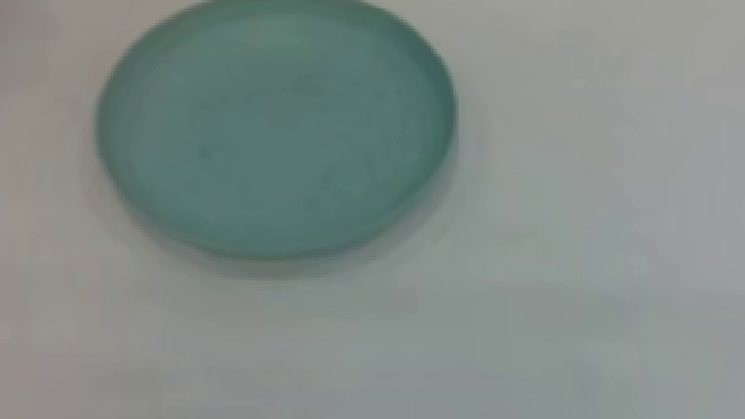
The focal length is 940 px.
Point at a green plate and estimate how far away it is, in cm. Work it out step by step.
Position in the image: (275, 124)
Endpoints: (99, 122), (453, 122)
Size in pixels = 453 − 99 = 354 px
Actual size ≈ 20.4 cm
Distance = focal length × actual size ÷ size in pixels = 940 × 20.4 ÷ 354 = 54.2 cm
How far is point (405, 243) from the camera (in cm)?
52.7
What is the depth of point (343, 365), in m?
0.48
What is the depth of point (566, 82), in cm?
59.6
